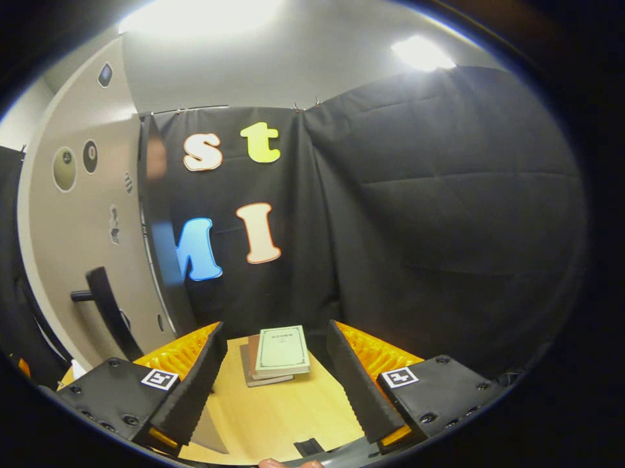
(1) From where the camera stands, is the point at (172, 95) or the point at (134, 254) closer?
Solution: the point at (134, 254)
(2) How far is it from the point at (376, 257) over to the point at (206, 127)? [mm]
Solution: 1083 millimeters
(3) Roughly how far is the point at (172, 95) from the point at (372, 208) in the actual scene? [mm]
Solution: 1335 millimeters
(4) What's the distance to the point at (199, 111) from the camera position? [mm]
Solution: 815 millimeters
(5) I need to know: is the point at (376, 257) over 2000 millimeters from the camera?
Solution: no
(6) What's the z-distance of the point at (400, 213) from the camera? [mm]
Solution: 753 millimeters
